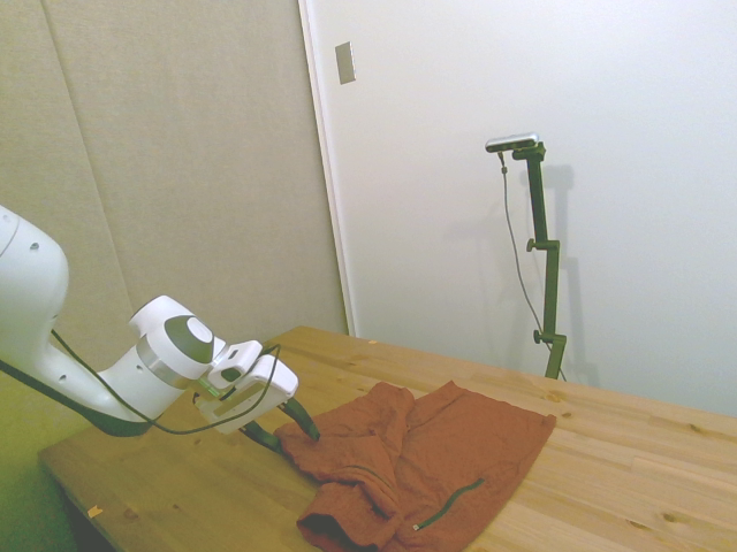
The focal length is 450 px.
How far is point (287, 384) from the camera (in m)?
0.712
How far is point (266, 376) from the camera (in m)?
0.698
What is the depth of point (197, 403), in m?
0.803
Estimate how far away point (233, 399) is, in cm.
75.5
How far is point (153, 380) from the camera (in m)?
0.602
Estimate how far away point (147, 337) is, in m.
0.617
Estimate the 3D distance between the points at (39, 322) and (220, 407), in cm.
35.9
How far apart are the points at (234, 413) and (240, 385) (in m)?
0.080
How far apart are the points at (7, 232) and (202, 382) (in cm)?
35.8
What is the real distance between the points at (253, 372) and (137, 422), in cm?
16.7
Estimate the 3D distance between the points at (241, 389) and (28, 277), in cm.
36.7
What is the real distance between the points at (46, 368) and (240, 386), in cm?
27.3
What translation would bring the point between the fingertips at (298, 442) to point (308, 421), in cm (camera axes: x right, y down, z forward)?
2.0, -4.6, -3.0
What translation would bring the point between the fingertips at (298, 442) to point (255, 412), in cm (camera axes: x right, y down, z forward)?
-6.6, -6.5, -4.3
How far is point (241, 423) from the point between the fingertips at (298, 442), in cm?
10.5
